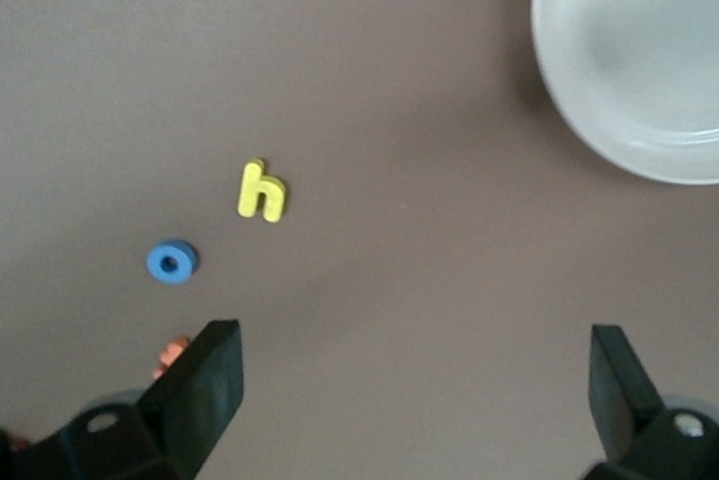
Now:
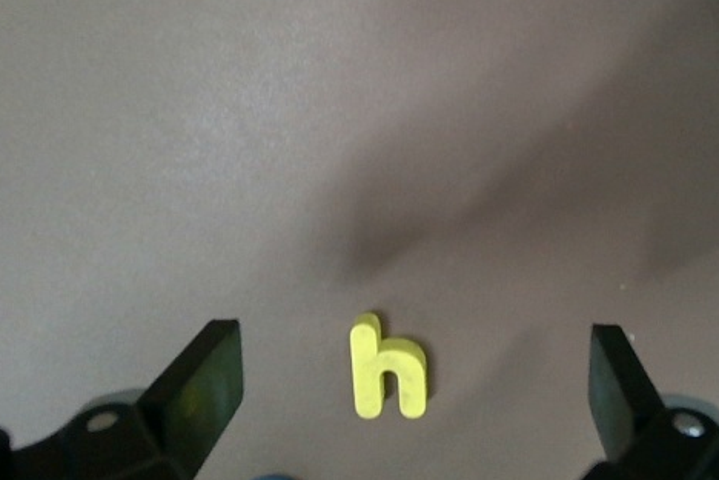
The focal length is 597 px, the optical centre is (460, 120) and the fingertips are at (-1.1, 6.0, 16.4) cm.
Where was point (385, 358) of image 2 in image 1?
[262, 185]
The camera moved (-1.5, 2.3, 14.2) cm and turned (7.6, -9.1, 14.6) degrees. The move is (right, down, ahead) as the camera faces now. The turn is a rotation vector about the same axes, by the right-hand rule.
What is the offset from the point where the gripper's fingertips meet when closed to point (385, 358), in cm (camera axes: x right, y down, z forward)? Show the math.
In image 1: (262, 185)
Lens distortion: small
Without the rotation = (262, 185) rotated by (-7.6, 9.1, -14.6) degrees = (390, 298)
Shift in y = 298 - 358 = -60 px
Pixels from centre = 298 - 120 = 178 px
Depth = (focal length * move down - pixels from centre * move ahead) / shift = (597 * 2.3 - 178 * 14.2) / (-60) = (1373.1 - 2527.6) / (-60) = -1154.5 / (-60) = 19.2 cm
Right of the camera = (x - centre x) * depth / focal length = (385 - 460) * 19.2 / 597 = -2.4 cm
Down from the camera = (y - centre y) * depth / focal length = (358 - 120) * 19.2 / 597 = 7.7 cm
From the fingertips = (right, down, depth) - fingertips = (-2.4, 7.7, 19.2) - (-1.1, 6.0, 16.4) = (-1.3, 1.7, 2.8) cm
Between the fingers? no
